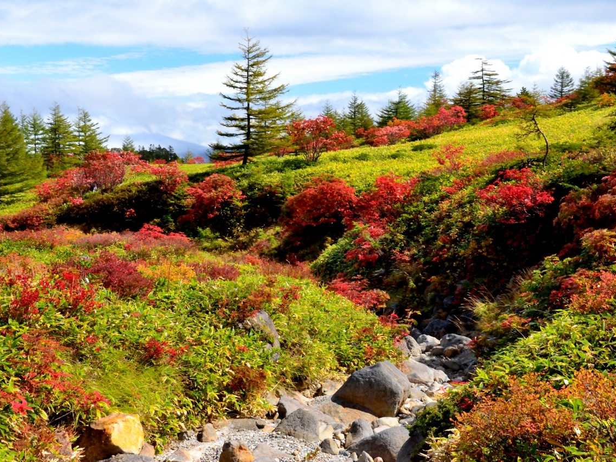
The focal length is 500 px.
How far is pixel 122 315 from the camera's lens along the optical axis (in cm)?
714

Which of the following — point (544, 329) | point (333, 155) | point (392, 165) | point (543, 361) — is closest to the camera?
point (543, 361)

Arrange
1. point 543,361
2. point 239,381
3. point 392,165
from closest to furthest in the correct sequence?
point 543,361
point 239,381
point 392,165

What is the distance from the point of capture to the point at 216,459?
557 cm

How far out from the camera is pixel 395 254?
1365cm

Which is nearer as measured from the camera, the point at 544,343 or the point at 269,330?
the point at 544,343

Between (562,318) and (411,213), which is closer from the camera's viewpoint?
(562,318)

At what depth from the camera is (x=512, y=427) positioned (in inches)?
145

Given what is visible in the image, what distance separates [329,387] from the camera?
8.03m

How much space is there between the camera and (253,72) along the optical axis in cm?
2848

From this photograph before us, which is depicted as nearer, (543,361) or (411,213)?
(543,361)

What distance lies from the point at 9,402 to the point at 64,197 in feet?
75.8

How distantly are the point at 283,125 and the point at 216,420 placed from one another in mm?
23918

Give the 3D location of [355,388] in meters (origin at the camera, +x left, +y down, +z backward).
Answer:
(-0.68, 2.26, -7.22)

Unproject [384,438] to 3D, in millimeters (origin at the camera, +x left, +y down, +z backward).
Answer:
(-857, 2328, -5613)

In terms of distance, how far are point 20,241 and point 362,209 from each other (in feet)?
33.8

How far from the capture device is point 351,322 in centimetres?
958

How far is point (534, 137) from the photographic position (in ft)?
65.7

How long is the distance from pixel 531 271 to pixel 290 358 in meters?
5.14

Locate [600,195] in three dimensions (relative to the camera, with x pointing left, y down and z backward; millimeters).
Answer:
(-6031, -742, -10199)

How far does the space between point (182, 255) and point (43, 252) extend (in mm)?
3429

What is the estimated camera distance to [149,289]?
8.27 meters

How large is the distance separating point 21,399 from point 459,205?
11.6m
